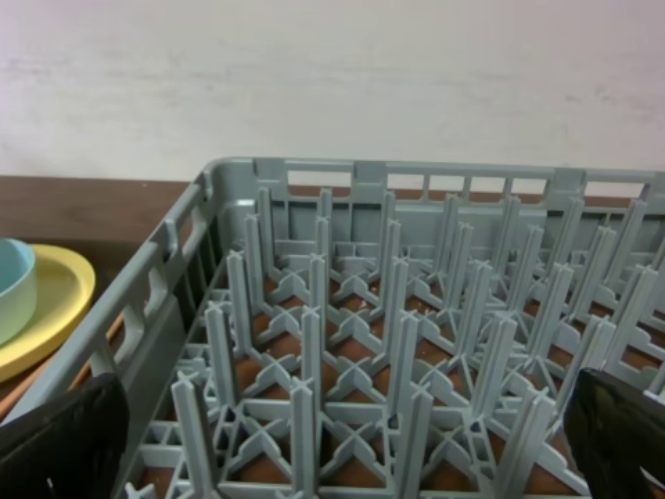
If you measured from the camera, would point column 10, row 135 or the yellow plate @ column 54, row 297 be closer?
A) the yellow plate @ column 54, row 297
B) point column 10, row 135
A
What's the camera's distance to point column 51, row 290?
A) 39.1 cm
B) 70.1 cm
A
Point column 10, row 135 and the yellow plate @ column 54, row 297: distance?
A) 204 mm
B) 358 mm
B
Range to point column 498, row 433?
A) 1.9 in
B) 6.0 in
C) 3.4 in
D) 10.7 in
D
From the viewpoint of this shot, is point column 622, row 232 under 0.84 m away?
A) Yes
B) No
A
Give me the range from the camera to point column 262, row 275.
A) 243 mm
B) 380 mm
B
